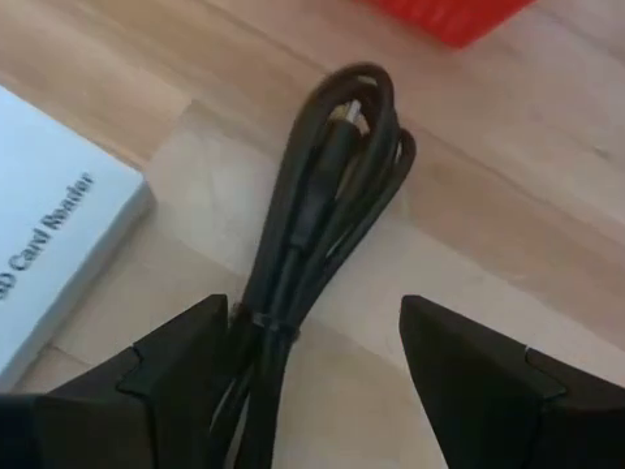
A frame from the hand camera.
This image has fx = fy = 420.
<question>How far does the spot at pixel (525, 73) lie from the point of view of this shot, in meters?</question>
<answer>Close to 0.173m.</answer>
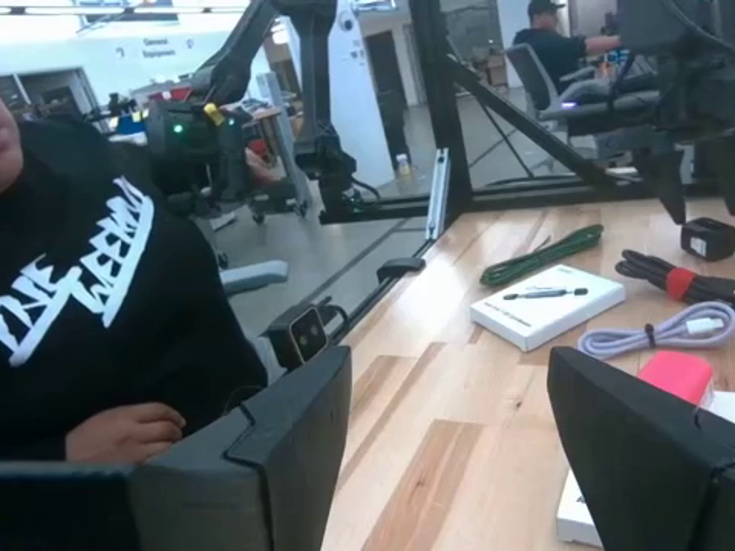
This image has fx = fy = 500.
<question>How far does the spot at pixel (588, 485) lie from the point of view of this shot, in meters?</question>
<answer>Close to 0.085m.</answer>
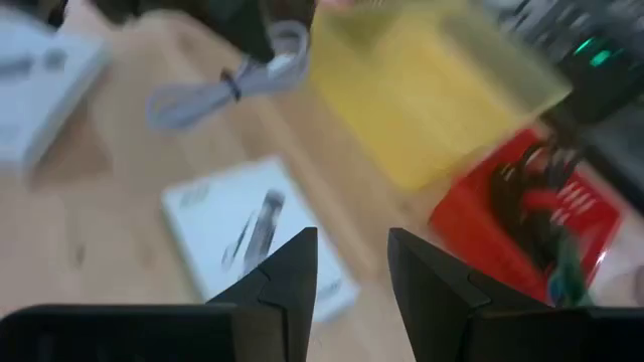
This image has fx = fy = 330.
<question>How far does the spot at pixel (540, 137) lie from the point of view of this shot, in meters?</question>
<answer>Close to 0.309m.</answer>
